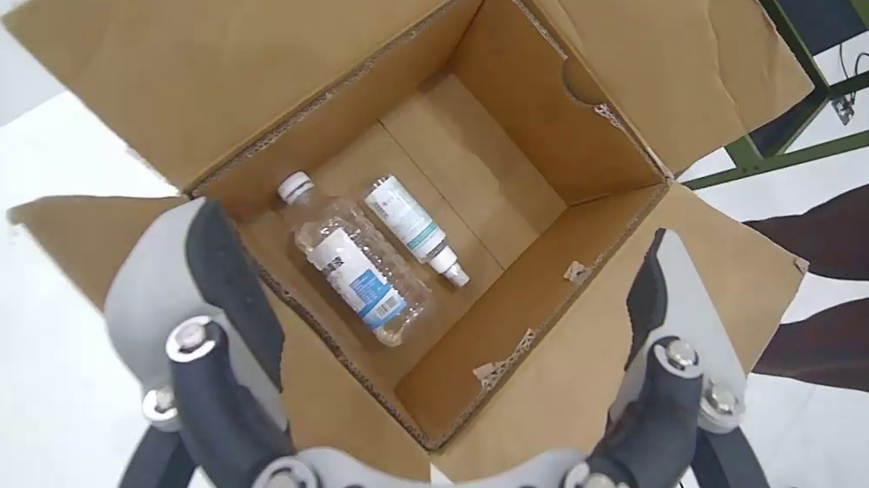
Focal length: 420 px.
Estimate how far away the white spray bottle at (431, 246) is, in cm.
42.9
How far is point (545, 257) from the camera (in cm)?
41.9
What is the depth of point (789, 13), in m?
0.951
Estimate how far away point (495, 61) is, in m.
0.424
